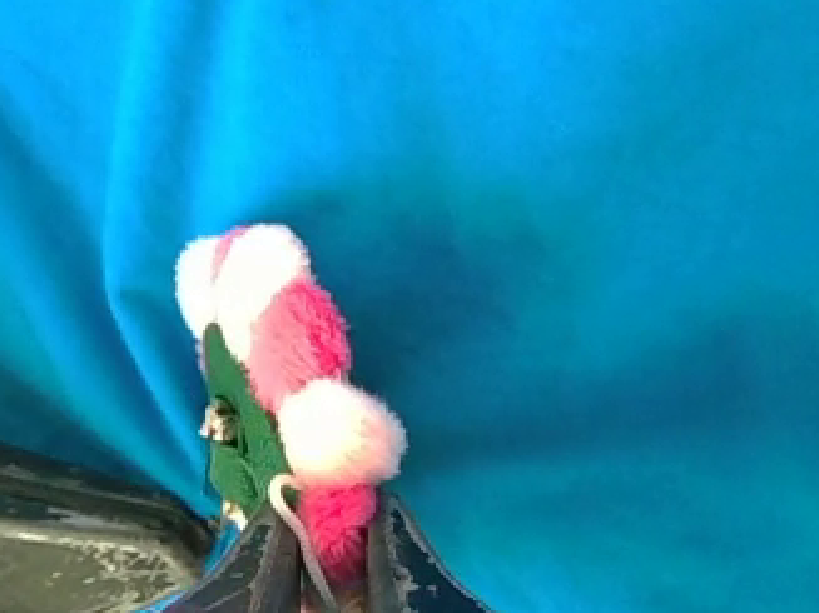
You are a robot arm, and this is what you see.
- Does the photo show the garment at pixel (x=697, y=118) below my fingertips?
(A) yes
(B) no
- B
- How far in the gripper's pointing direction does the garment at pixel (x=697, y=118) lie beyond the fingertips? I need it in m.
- 0.022 metres
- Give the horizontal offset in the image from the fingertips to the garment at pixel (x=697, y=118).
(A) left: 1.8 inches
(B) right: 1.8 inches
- B
